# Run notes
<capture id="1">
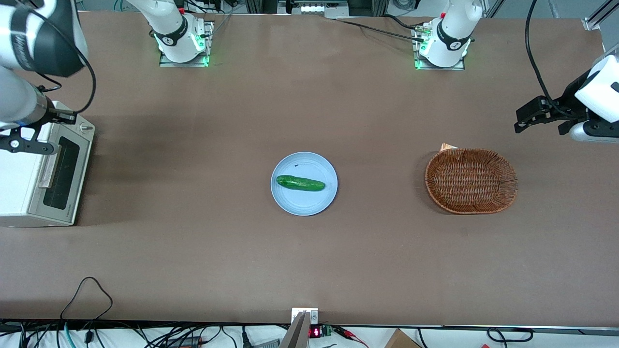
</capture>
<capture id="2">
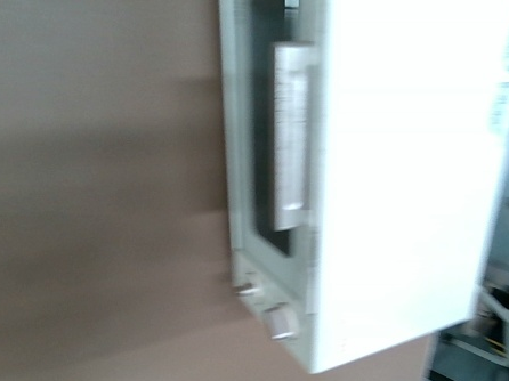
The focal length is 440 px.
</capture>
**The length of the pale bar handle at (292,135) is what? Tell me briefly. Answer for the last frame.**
Roughly 13.1cm at its longest.

